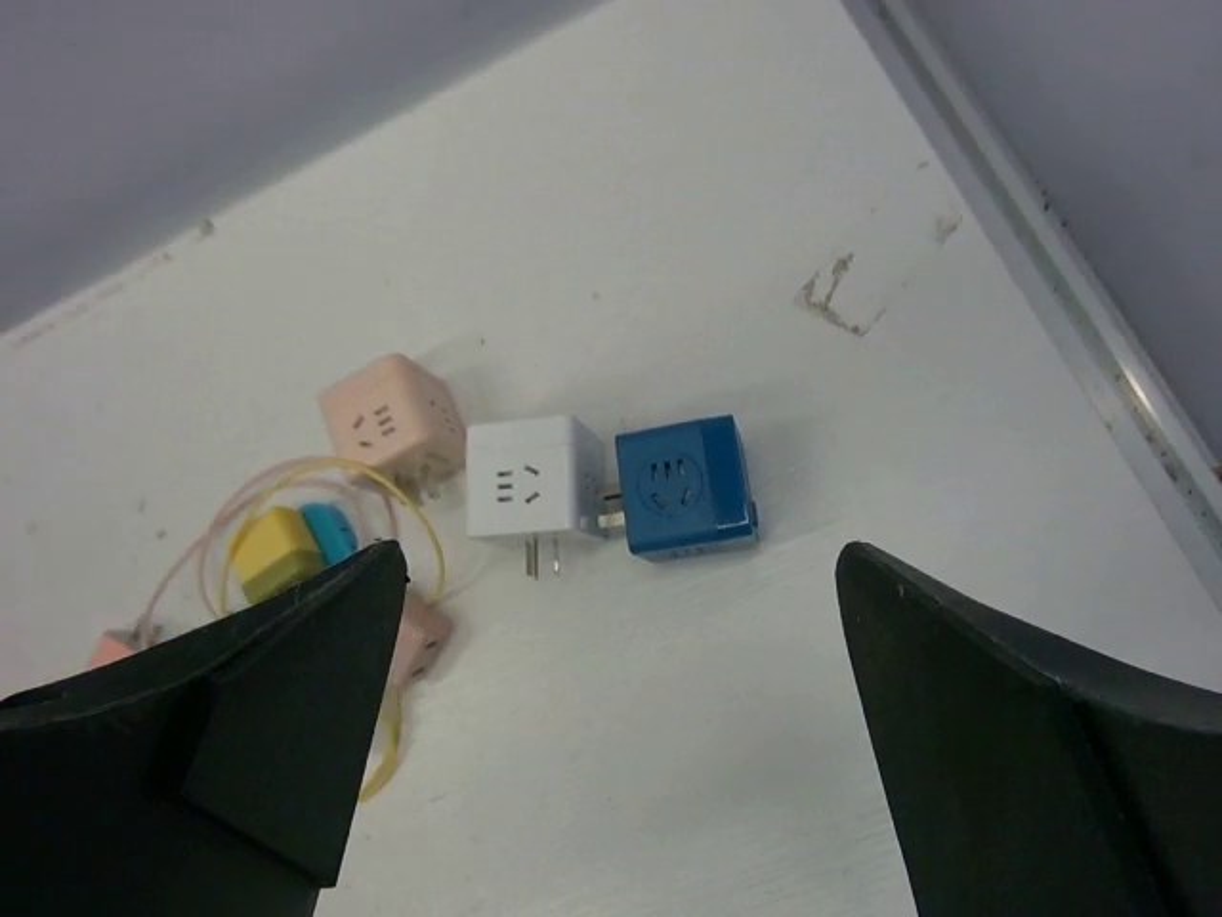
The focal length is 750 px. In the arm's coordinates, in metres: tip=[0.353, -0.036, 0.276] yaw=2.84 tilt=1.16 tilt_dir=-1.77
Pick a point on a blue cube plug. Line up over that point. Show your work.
Blue cube plug: at (690, 505)
Where the gripper would land: (745, 635)
Offset right in the image ≈ -0.018 m
Offset up in the image ≈ 0.056 m
Image right, in the arm's axes = (cos(yaw), sin(yaw)) = (cos(2.84), sin(2.84)) = (-0.955, 0.297)
Image up, in the arm's axes = (-sin(yaw), cos(yaw)) = (-0.297, -0.955)
Move = offset right × image right + offset up × image up = -0.018 × (-0.955, 0.297) + 0.056 × (-0.297, -0.955) = (0.001, -0.059) m
Goal = tip + move = (0.353, -0.036) + (0.001, -0.059) = (0.354, -0.095) m
Length of the move = √(0.001² + (-0.059)²) = 0.059 m
Lined up already (within 0.02 m)? 0.059 ≥ 0.02, so no
